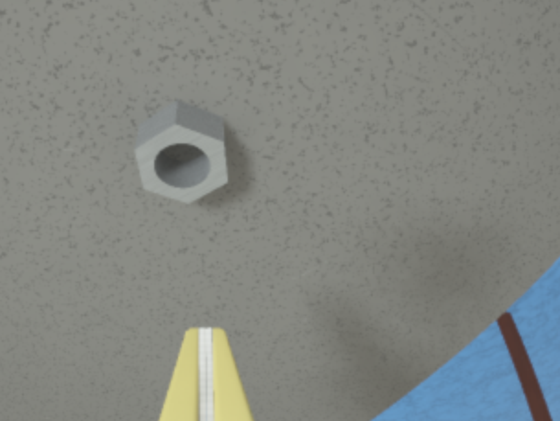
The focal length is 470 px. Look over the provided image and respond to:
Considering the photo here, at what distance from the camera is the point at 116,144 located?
213 millimetres

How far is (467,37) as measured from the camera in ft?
0.643

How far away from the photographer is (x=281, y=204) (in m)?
0.253

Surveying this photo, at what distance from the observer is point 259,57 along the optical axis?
0.633 feet

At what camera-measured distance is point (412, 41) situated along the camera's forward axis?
19.5 centimetres

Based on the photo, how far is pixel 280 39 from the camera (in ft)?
0.617
